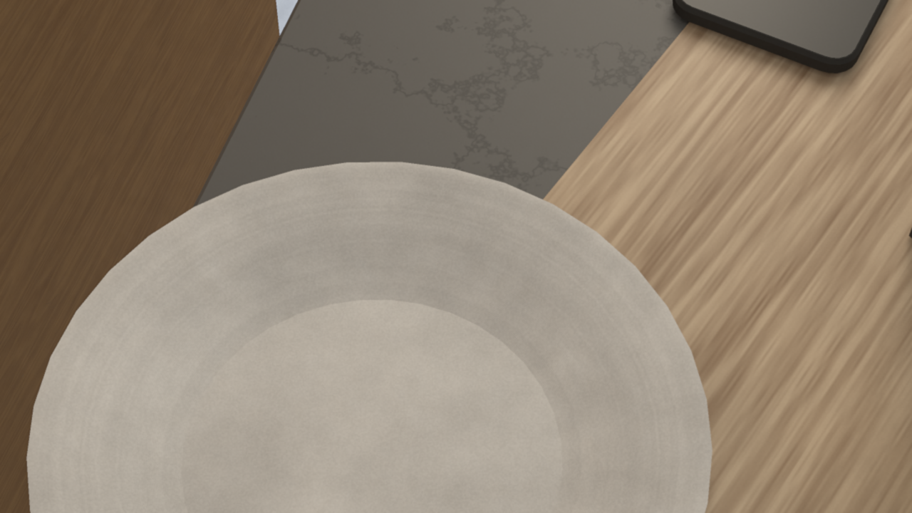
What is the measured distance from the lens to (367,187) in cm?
65.8

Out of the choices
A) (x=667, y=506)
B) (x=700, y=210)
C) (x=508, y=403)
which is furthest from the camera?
(x=700, y=210)

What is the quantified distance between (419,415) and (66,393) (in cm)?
11.7

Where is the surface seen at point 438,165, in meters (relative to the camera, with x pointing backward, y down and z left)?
(-0.690, -0.034, 0.007)

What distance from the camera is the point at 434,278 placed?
2.132 ft

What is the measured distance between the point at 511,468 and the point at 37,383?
600 mm

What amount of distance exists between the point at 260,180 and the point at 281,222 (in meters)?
0.02

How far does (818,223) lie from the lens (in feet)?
2.21

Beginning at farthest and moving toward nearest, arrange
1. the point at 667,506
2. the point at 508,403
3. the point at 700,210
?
the point at 700,210 → the point at 508,403 → the point at 667,506

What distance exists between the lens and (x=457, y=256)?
651mm

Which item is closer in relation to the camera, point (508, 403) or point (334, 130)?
point (508, 403)

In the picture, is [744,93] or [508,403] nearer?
[508,403]

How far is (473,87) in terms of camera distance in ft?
2.34

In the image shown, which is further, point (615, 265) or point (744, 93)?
point (744, 93)

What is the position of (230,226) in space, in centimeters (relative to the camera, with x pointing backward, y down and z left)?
(-64.8, -1.1, 8.0)

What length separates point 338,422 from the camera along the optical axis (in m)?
0.62

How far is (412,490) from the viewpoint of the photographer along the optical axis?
0.60 m

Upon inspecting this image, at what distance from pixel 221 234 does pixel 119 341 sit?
0.05 meters

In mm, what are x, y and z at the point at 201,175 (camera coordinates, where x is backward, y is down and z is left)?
(-1345, -59, 187)

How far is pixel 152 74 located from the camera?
3.923 ft

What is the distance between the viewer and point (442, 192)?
0.66 m

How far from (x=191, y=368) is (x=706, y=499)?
0.18 metres

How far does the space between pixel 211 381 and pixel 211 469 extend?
0.03m
